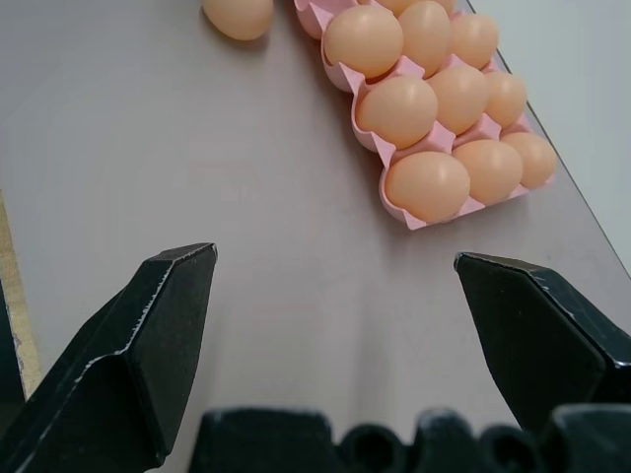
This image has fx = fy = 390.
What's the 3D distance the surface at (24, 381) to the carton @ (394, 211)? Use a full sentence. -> The carton @ (394, 211) lies at a distance from the surface at (24, 381) of about 179mm.
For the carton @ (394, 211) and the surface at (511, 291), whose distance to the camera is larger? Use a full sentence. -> For the carton @ (394, 211) versus the surface at (511, 291), the deeper object is the carton @ (394, 211).
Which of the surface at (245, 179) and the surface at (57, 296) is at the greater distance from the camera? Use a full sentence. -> Depth comparison of the surface at (245, 179) and the surface at (57, 296): the farther is the surface at (245, 179).
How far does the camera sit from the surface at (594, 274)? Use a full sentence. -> Along the camera's viewing axis, the surface at (594, 274) is 274mm out.
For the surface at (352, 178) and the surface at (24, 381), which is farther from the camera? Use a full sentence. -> In this photo, of the surface at (352, 178) and the surface at (24, 381), the more distant one is the surface at (352, 178).
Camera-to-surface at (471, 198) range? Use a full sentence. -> The image puts the surface at (471, 198) at a depth of 224mm.
